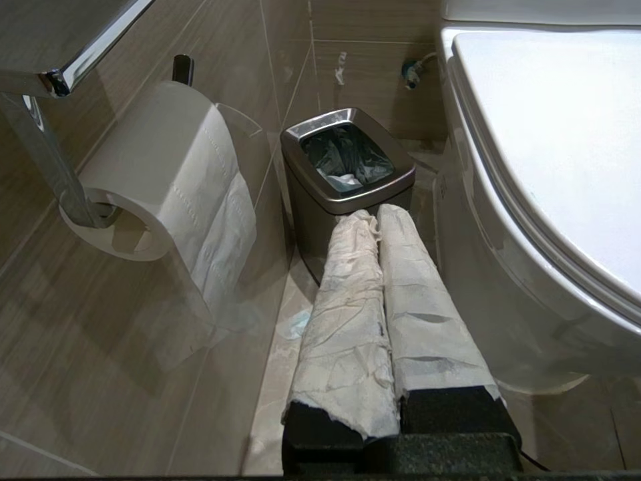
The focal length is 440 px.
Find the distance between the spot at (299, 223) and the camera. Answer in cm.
85.2
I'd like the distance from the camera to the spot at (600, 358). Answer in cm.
44.8
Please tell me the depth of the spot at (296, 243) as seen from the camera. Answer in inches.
36.7
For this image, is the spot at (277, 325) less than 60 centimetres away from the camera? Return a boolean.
false
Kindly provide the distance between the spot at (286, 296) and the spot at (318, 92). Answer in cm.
58.6
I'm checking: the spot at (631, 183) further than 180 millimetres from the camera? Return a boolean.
true
